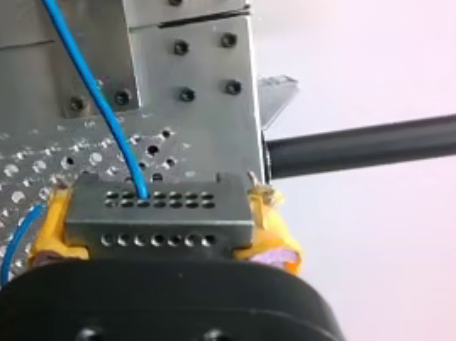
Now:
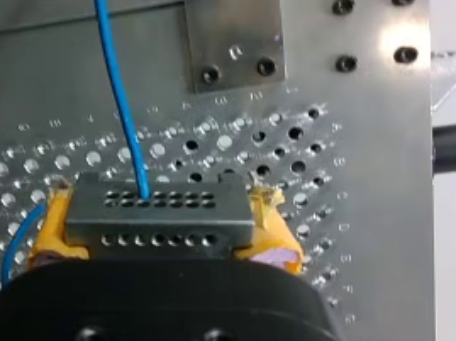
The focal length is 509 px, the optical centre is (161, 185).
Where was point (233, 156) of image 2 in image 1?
[103, 170]
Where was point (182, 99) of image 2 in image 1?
[56, 123]
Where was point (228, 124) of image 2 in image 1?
[97, 143]
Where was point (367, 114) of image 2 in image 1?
[207, 134]
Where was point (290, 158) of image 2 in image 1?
[150, 171]
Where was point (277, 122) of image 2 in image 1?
[137, 142]
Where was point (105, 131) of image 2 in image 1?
out of view
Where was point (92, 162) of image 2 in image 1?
out of view
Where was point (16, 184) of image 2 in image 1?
out of view
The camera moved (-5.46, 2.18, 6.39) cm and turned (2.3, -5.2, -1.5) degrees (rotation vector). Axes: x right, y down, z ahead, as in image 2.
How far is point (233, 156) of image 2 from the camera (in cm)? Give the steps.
In image 1: (103, 170)
Lens distortion: small
Without the rotation = (103, 170) rotated by (-2.3, 5.2, 1.5) degrees = (150, 190)
Shift in x = 150 - 233 = -83 px
Pixels from centre = 150 - 161 = -11 px
Depth = (focal length * move right - pixels from centre * move ahead) / shift = (509 * (-5.46) - (-11) * 6.39) / (-83) = (-2779.14 - (-70.29)) / (-83) = -2708.85 / (-83) = 32.6 cm
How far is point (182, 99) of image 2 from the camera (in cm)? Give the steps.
In image 1: (56, 123)
Lens distortion: small
Without the rotation = (56, 123) rotated by (-2.3, 5.2, 1.5) degrees = (105, 142)
Shift in x = 105 - 182 = -77 px
Pixels from centre = 105 - 161 = -56 px
Depth = (focal length * move right - pixels from centre * move ahead) / shift = (509 * (-5.46) - (-56) * 6.39) / (-77) = (-2779.14 - (-357.84)) / (-77) = -2421.3 / (-77) = 31.4 cm
